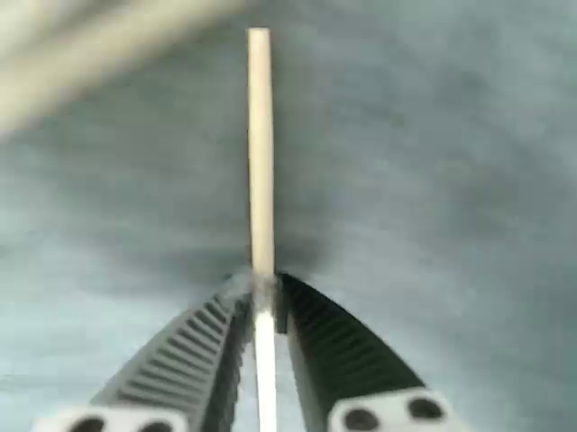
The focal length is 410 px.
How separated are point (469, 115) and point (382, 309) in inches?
2.53

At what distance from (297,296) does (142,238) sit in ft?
0.161

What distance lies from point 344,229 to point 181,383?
0.062 meters

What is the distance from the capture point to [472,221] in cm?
12.0

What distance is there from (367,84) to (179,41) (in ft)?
0.154

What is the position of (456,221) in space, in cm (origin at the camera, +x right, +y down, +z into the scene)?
(5.0, 0.1, 12.0)

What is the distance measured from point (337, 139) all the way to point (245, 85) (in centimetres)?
2.8

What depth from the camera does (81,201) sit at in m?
0.116

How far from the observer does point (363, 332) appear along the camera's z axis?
0.319 ft

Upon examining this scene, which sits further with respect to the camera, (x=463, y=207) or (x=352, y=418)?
(x=463, y=207)

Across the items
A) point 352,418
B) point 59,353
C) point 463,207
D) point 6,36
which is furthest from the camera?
point 59,353

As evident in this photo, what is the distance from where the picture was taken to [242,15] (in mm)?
96

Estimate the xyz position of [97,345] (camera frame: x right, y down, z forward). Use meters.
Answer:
(-0.065, 0.043, 0.139)

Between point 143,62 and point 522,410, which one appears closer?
point 143,62

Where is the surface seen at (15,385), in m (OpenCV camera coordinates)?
(-0.099, 0.061, 0.148)

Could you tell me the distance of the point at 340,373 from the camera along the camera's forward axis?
0.282 feet

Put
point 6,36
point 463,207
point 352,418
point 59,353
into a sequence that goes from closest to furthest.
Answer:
point 352,418 < point 6,36 < point 463,207 < point 59,353

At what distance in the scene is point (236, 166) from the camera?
0.112 meters

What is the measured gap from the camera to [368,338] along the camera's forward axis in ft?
0.312

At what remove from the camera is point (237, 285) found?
0.374 ft

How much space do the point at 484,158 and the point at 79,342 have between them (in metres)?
0.140

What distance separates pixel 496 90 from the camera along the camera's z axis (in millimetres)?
104

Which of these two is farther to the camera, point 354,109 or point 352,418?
point 354,109
